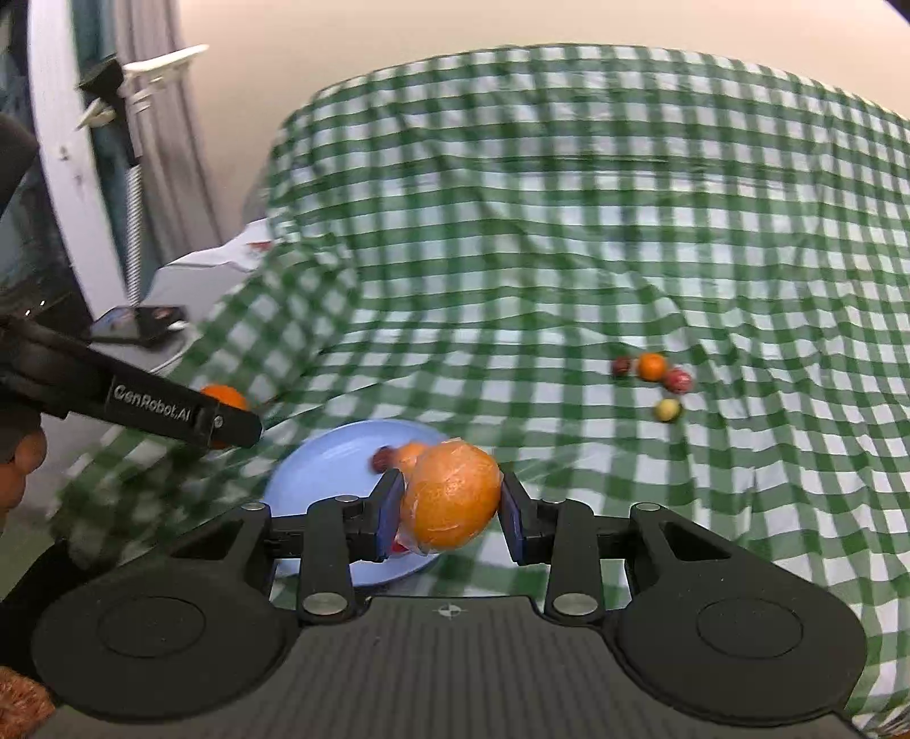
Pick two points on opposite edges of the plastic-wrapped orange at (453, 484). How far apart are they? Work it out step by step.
True span ≈ 3.6 cm
Endpoints: (440, 551), (463, 441)
Apparent span = √((463 − 440)² + (551 − 441)²) = 112 px
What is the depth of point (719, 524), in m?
0.305
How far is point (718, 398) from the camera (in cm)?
43.3
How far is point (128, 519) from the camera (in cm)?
30.6
